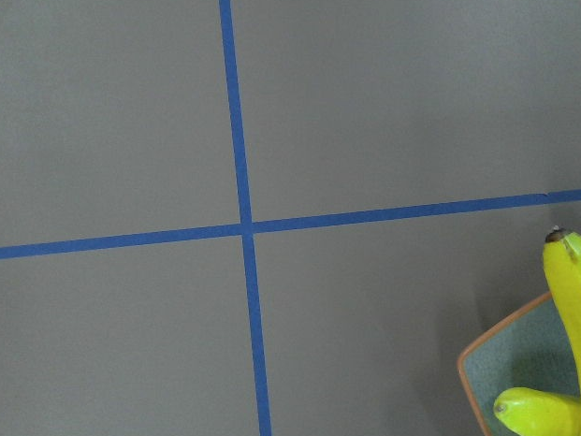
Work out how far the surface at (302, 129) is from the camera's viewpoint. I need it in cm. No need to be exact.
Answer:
about 39 cm
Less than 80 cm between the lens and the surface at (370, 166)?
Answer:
yep
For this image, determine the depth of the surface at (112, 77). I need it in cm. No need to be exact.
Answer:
about 39 cm
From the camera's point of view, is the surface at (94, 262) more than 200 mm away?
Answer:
yep
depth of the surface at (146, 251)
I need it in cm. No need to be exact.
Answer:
about 38 cm
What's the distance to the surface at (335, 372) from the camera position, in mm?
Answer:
about 376 mm
